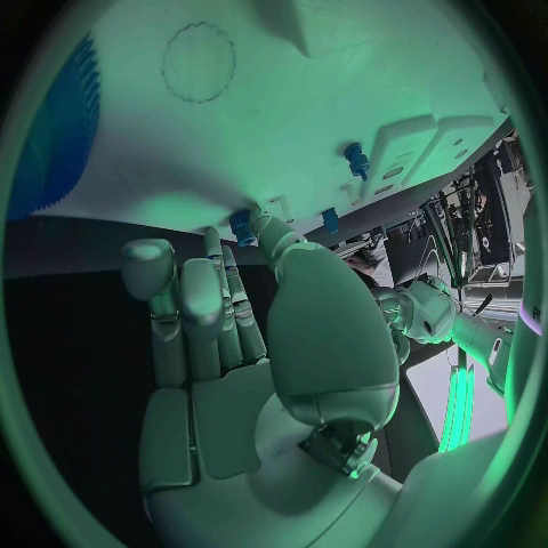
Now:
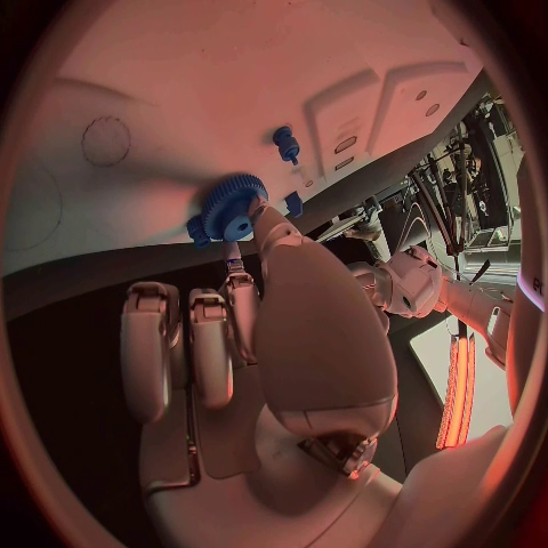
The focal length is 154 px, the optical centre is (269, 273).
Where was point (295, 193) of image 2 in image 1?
[332, 209]
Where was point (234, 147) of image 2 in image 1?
[314, 148]
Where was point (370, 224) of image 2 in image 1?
[375, 251]
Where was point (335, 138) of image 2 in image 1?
[389, 165]
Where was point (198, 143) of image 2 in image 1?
[290, 127]
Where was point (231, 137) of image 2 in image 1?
[318, 136]
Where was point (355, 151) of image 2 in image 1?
[396, 180]
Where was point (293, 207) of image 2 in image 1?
[330, 222]
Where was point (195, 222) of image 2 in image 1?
[242, 217]
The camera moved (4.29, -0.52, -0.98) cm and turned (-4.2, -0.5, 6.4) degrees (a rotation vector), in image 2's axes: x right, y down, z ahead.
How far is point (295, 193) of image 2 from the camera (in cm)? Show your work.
Same point in image 1: (332, 209)
Lens distortion: too large to triangulate
Depth: about 18.8 cm
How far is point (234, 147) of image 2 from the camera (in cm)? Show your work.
Same point in image 1: (314, 148)
Lens distortion: too large to triangulate
Depth: about 8.4 cm
